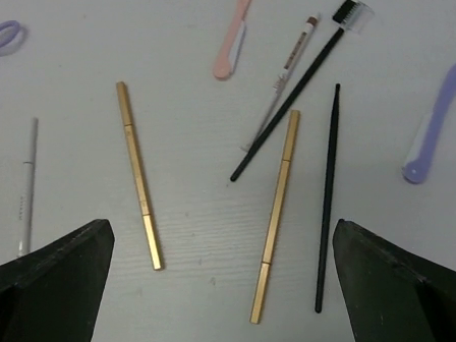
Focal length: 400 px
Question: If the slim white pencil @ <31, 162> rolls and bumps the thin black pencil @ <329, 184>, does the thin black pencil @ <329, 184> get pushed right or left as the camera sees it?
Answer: Right

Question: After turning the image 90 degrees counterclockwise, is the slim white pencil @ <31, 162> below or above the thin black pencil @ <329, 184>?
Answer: Below

